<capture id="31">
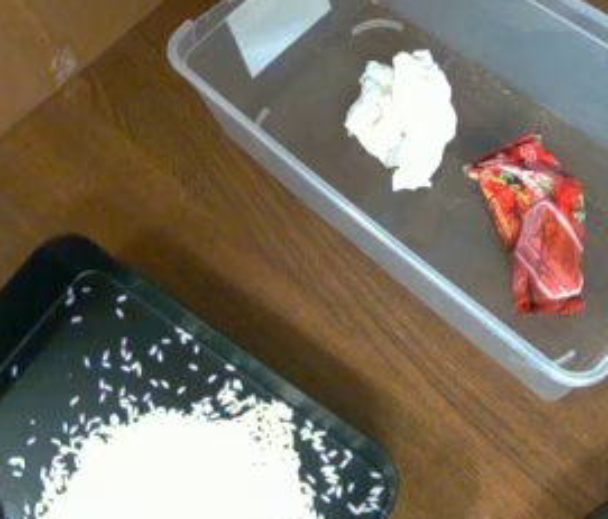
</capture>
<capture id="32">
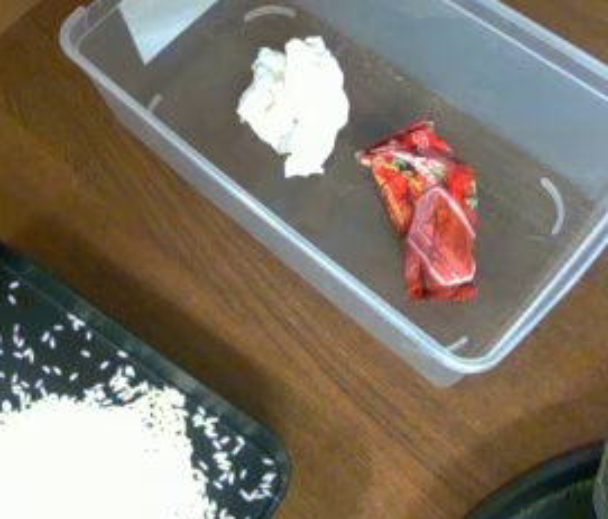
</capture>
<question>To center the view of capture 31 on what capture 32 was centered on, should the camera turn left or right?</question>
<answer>Right.</answer>
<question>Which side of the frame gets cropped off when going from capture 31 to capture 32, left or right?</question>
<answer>Left.</answer>
